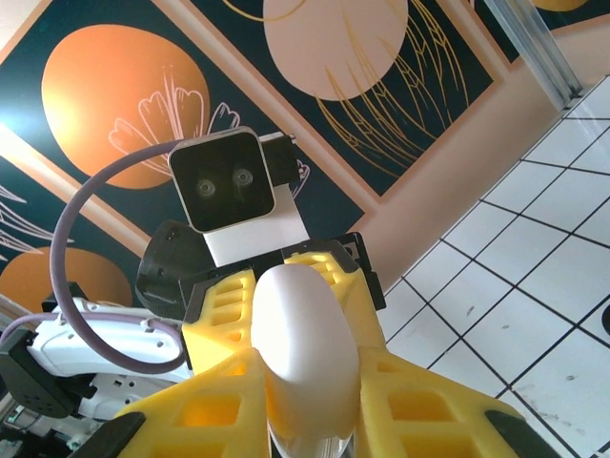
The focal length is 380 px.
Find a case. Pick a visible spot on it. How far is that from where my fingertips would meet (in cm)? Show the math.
Where the fingertips would meet: pixel (313, 372), depth: about 9.3 cm
Case: pixel (300, 329), depth: about 8.2 cm
Ahead = object depth - fingertip depth = 8.2 - 9.3 = -1.1 cm
Right of the fingertips: about -0.3 cm
Down from the fingertips: about -1.3 cm
Distance = sqrt(ahead^2 + right^2 + down^2) = sqrt((-1.1)^2 + (-0.3)^2 + (-1.3)^2) = 1.7 cm
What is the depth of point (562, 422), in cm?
36.2
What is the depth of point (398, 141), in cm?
72.0
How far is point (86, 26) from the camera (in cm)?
58.0
